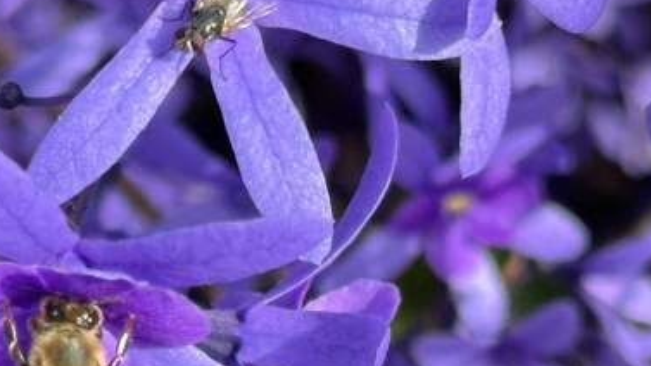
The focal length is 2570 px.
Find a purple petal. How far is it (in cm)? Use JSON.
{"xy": [209, 251], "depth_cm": 15.4}
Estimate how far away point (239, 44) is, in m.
0.169
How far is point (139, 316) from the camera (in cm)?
16.4
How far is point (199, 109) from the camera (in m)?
0.243
